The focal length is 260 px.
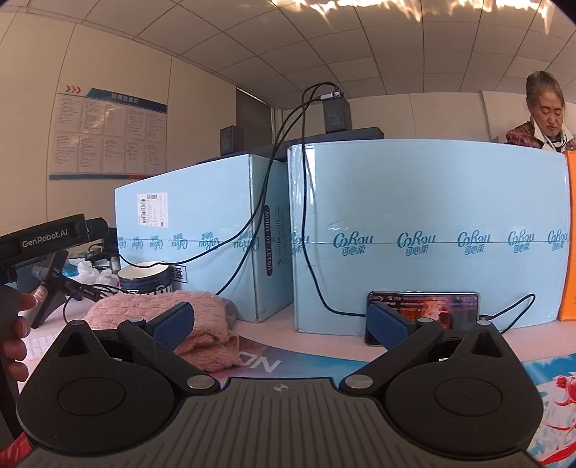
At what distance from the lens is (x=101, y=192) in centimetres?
177.2

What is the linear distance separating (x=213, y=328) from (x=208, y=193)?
24.8cm

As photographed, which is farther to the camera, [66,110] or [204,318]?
[66,110]

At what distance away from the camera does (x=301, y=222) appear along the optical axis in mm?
369

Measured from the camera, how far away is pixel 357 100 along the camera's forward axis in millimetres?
3656

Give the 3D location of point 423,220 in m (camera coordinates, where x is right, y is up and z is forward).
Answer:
(0.190, 0.025, 0.316)

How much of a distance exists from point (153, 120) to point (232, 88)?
145.9 centimetres

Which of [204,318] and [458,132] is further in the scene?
[458,132]

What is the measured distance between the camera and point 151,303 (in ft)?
1.10

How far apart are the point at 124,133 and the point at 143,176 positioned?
43.9cm

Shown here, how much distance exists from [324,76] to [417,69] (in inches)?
47.89

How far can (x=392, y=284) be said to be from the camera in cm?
33.6

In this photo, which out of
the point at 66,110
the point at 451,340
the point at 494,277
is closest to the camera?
the point at 451,340

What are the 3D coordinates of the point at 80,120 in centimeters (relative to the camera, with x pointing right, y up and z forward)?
(-154.2, 93.1, 150.6)

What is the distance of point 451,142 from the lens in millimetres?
291

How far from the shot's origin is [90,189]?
1.69 metres

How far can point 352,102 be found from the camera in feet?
12.15

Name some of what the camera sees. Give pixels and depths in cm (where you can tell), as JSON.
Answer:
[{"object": "woman", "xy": [543, 111]}, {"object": "pink knitted garment", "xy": [201, 320], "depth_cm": 29.7}, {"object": "phone", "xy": [424, 309], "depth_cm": 30.9}]
